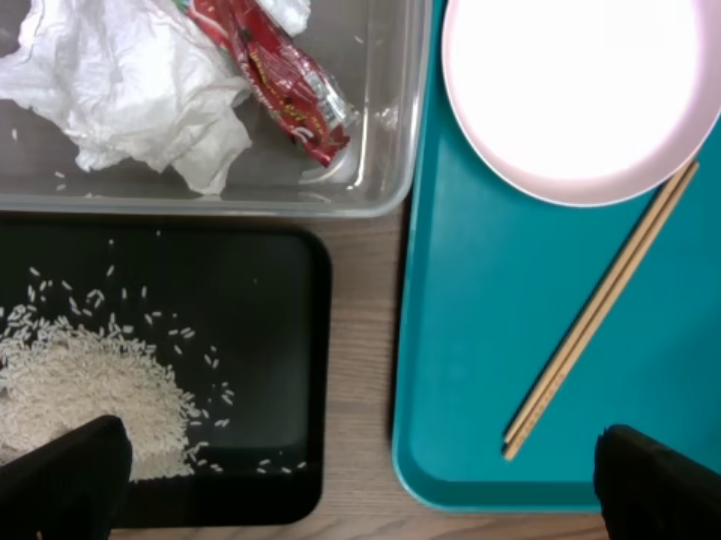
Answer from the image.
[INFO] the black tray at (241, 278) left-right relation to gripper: left
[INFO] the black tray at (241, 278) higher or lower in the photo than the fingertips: higher
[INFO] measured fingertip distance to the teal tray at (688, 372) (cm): 35.8
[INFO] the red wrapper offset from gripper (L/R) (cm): left 3.8
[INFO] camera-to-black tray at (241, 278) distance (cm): 31.2
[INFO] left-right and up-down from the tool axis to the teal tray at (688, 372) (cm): right 23.9; down 15.2
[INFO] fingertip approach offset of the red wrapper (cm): 21.2
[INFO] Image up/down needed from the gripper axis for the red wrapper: up
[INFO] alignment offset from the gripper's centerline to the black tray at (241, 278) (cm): left 7.9; down 6.9
